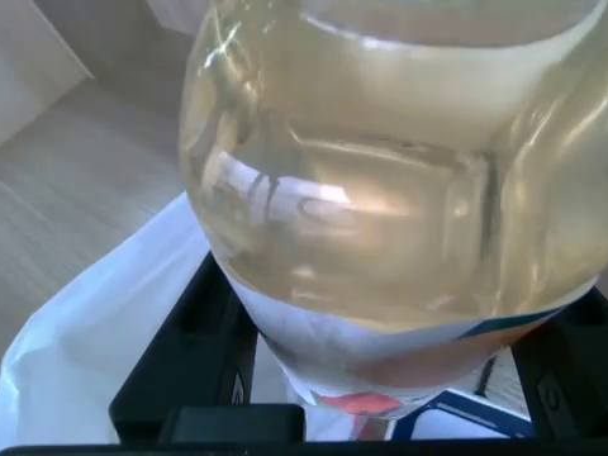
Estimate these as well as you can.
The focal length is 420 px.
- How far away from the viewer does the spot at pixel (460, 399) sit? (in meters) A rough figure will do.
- Somewhere near 0.23 meters.
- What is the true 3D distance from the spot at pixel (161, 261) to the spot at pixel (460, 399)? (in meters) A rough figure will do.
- The distance is about 0.22 meters.
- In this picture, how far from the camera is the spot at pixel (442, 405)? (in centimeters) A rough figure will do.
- Roughly 23 centimeters from the viewpoint.
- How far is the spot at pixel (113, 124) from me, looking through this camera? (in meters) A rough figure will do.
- The spot at pixel (113, 124) sits about 0.56 meters away.
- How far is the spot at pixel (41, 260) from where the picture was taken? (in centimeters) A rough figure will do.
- It's roughly 44 centimeters from the lens.
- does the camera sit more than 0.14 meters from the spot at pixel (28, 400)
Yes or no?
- yes
